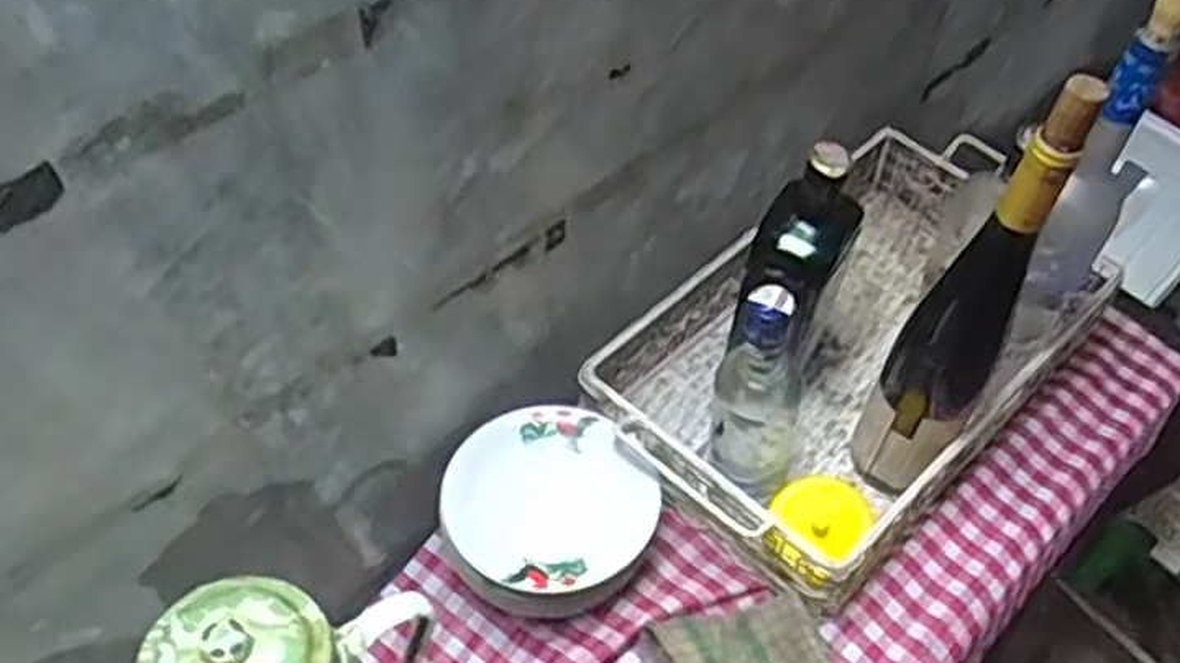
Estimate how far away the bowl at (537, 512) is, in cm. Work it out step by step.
Edges: (438, 512), (661, 512)
Actual size ≈ 16.2 cm
Size in pixels = 661 - 438 = 223 px
Focal length ≈ 1030 px
Distance from the camera = focal length * actual size / size in pixels = 1030 * 16.2 / 223 = 74.8 cm
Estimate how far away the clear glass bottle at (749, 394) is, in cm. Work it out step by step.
Edges: (771, 283), (752, 498)
Actual size ≈ 15.4 cm
Size in pixels = sqrt((771 - 752)^2 + (498 - 283)^2) = 216 px
Distance from the camera = focal length * actual size / size in pixels = 1030 * 15.4 / 216 = 73.4 cm
